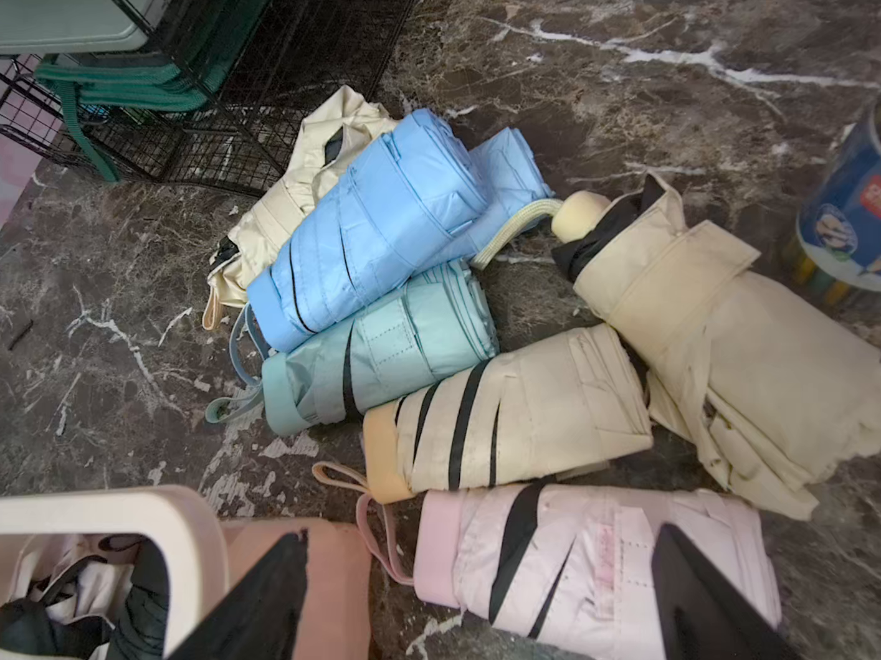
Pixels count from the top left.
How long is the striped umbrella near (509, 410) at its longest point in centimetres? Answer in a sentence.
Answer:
The span of the striped umbrella near (509, 410) along its longest direction is 15.6 cm.
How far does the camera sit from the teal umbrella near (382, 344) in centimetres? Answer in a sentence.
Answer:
From the lens, the teal umbrella near (382, 344) is about 24.9 cm away.
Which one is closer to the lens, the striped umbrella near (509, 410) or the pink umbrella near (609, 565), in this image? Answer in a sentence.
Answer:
In the comparison between the striped umbrella near (509, 410) and the pink umbrella near (609, 565), the closer to the camera is the pink umbrella.
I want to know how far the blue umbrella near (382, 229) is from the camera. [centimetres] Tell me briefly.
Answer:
The blue umbrella near (382, 229) sits 23.4 cm from the camera.
